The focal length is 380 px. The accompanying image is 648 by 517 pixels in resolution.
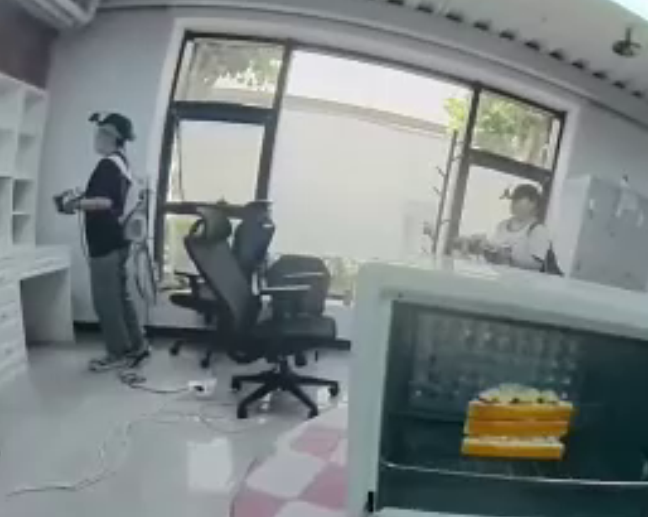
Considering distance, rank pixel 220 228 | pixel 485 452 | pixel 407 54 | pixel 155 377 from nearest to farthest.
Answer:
pixel 485 452 < pixel 220 228 < pixel 155 377 < pixel 407 54

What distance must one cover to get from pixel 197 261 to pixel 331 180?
1696mm

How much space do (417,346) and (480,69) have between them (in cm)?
344.8

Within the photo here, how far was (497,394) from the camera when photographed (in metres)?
0.316

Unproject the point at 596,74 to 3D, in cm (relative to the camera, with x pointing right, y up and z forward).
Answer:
(226.7, 188.8, 291.8)

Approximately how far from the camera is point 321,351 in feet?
9.777

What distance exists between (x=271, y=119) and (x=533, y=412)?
135.87 inches

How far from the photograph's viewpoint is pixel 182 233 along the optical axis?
354.0 centimetres

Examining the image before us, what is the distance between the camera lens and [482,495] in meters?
0.292

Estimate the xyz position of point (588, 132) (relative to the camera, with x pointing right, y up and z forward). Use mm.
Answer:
(2269, 1323, 2996)

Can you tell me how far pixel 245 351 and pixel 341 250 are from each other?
149.4cm

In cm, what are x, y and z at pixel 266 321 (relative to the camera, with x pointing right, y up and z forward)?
(-32.9, -34.0, 223.0)

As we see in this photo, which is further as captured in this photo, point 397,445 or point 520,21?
point 520,21

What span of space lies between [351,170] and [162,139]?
1583mm

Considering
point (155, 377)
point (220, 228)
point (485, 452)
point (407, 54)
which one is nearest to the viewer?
point (485, 452)

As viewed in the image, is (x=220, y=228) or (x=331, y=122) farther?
(x=331, y=122)

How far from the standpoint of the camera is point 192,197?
11.652ft

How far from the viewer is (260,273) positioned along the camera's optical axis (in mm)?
2874

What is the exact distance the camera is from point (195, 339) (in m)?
3.235

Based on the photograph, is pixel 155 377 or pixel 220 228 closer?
pixel 220 228

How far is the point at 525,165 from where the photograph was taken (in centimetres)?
327.1

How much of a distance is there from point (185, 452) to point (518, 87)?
363.5 cm

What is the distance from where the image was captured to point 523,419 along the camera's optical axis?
0.992ft
